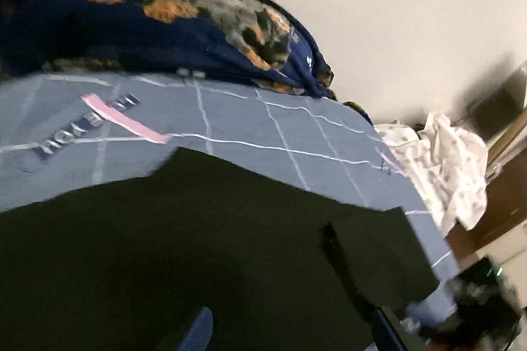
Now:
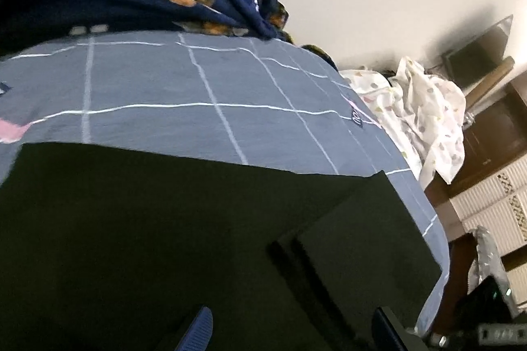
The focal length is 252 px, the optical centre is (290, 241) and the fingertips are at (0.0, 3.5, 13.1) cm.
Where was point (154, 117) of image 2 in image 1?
[251, 152]
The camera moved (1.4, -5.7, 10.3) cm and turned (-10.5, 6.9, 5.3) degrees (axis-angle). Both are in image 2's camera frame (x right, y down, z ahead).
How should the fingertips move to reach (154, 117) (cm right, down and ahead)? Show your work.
Same point in image 1: (251, 152)
Lens distortion: too large to triangulate
Estimated depth ≈ 16.2 cm
Right of the camera ≈ -10.8 cm
Down from the camera ≈ -9.9 cm
Offset = (right, down, depth) - fingertips = (-10.8, -9.9, 16.2) - (0.0, 3.5, 13.1) = (-10.8, -13.4, 3.1) cm
Would closing now pinch that exact spot? no
